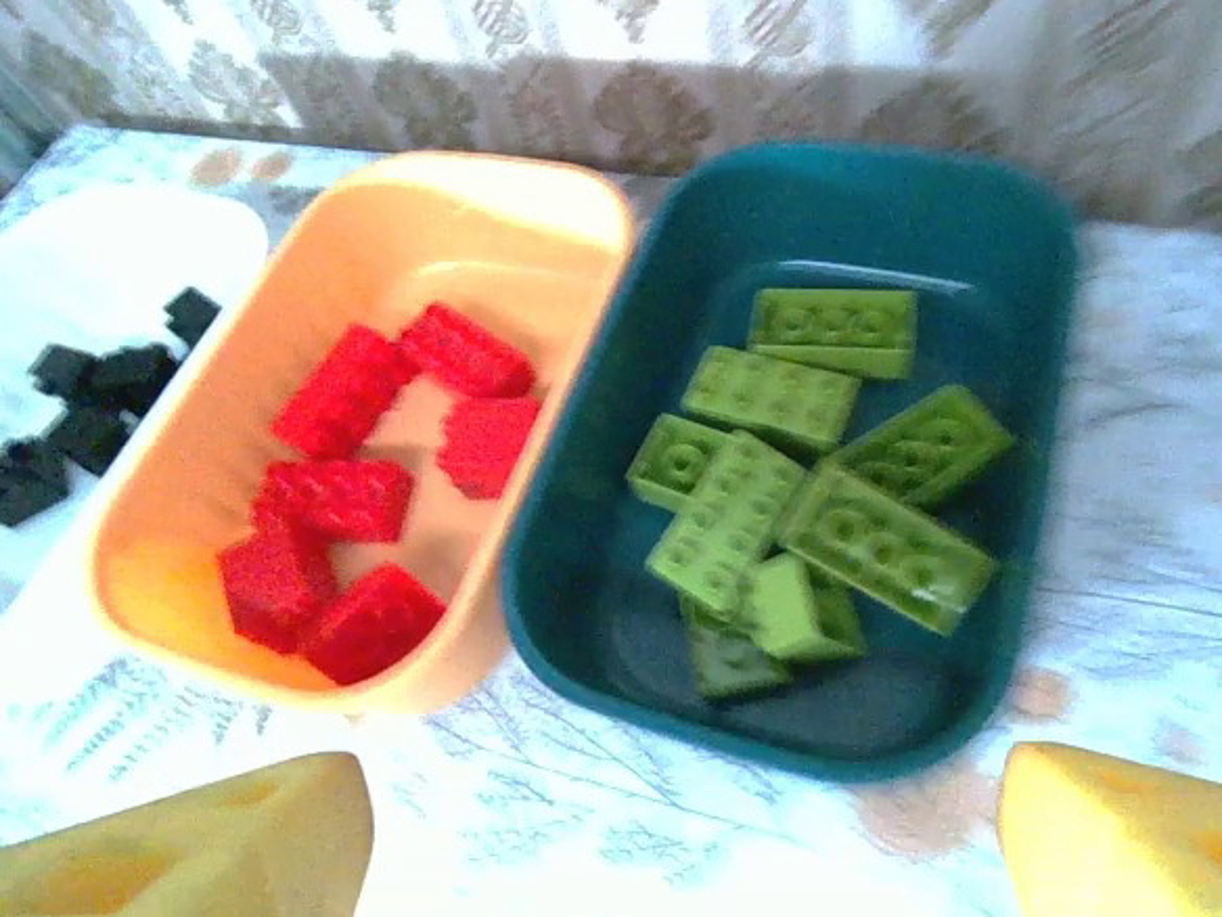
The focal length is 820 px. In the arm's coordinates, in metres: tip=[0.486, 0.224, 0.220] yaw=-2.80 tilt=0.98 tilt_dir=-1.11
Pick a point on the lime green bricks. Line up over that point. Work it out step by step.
Lime green bricks: pixel (808, 501)
Where the gripper would land: (791, 897)
Gap right in the image ≈ 0.019 m
Gap up in the image ≈ 0.122 m
Image right, in the arm's axes = (cos(yaw), sin(yaw)) = (cos(-2.80), sin(-2.80)) = (-0.942, -0.335)
Image up, in the arm's axes = (-sin(yaw), cos(yaw)) = (0.335, -0.942)
Move = gap right × image right + gap up × image up = 0.019 × (-0.942, -0.335) + 0.122 × (0.335, -0.942) = (0.023, -0.121) m
New position = tip + move = (0.486, 0.224) + (0.023, -0.121) = (0.509, 0.103) m
Distance to move = √(0.023² + (-0.121)²) = 0.123 m
Lined up to begin with (within 0.02 m)? 0.123 ≥ 0.02, so no
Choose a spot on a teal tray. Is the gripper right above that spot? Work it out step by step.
Teal tray: pixel (838, 206)
Where the gripper would land: (791, 897)
Gap right in the image ≈ 0.045 m
Gap up in the image ≈ 0.261 m
Image right, in the arm's axes = (cos(yaw), sin(yaw)) = (cos(-2.80), sin(-2.80)) = (-0.942, -0.335)
Image up, in the arm's axes = (-sin(yaw), cos(yaw)) = (0.335, -0.942)
Move = gap right × image right + gap up × image up = 0.045 × (-0.942, -0.335) + 0.261 × (0.335, -0.942) = (0.045, -0.261) m
New position = tip + move = (0.486, 0.224) + (0.045, -0.261) = (0.531, -0.037) m
Distance to move = √(0.045² + (-0.261)²) = 0.265 m
Lined up (within 0.02 m)? 0.265 ≥ 0.02, so no
